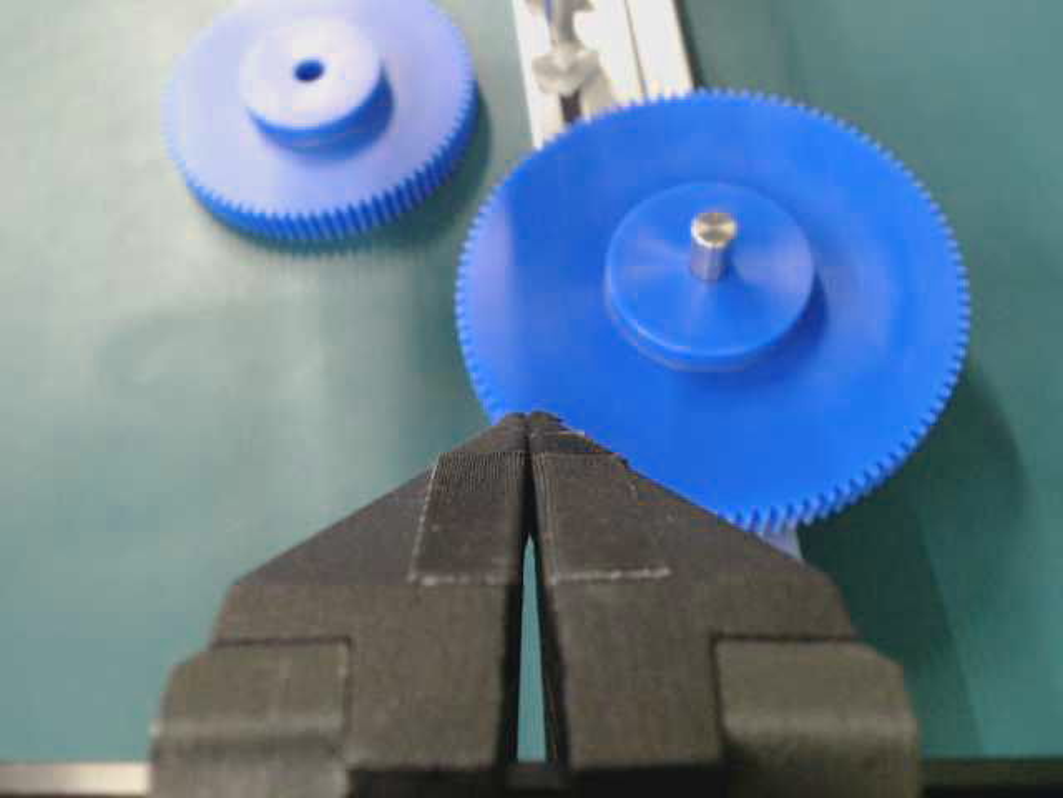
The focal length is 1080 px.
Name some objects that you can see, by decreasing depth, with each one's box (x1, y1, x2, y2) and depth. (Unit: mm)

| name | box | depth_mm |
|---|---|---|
| blue plastic gear | [164, 0, 477, 243] | 389 |
| blue plastic gear | [457, 91, 970, 537] | 301 |

